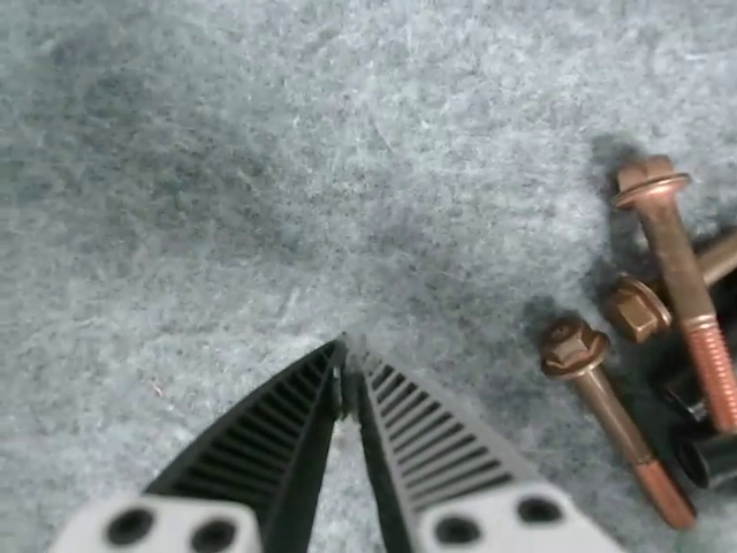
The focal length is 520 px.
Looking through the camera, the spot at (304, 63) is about 15.3 cm away.
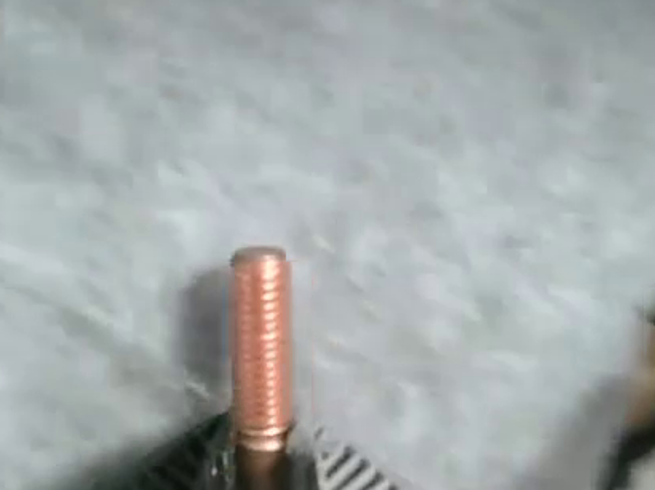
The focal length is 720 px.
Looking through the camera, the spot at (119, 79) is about 10.2 cm away.
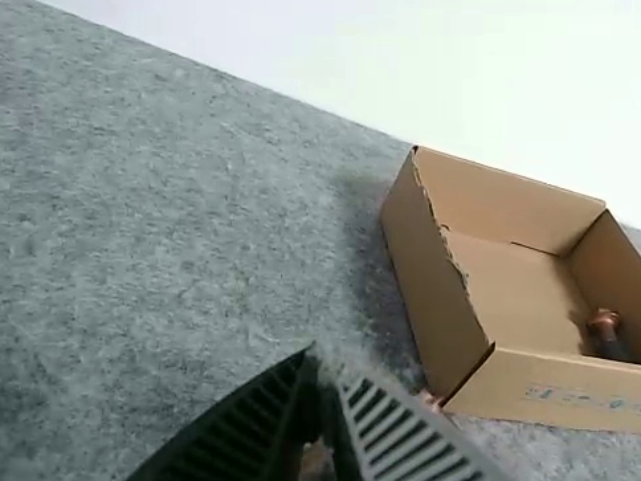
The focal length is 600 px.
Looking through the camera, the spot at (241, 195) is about 34.4 cm away.
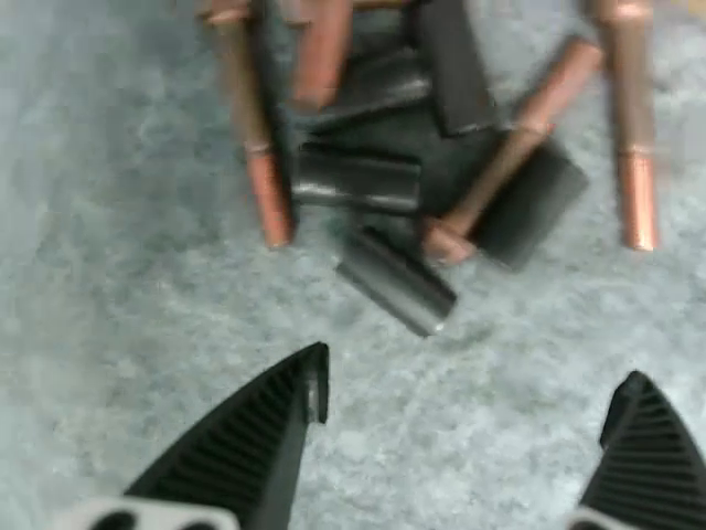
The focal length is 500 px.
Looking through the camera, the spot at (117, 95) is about 15.0 cm away.
